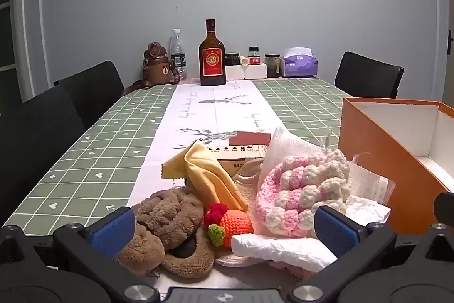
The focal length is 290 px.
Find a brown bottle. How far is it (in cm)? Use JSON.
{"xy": [211, 49], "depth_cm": 104.0}
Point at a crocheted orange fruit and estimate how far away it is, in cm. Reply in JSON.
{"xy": [234, 221], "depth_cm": 28.9}
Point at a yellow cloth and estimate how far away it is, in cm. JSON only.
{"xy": [194, 163], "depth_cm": 32.9}
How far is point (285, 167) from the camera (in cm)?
28.9
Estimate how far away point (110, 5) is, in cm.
109.7
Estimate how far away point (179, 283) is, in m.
0.266
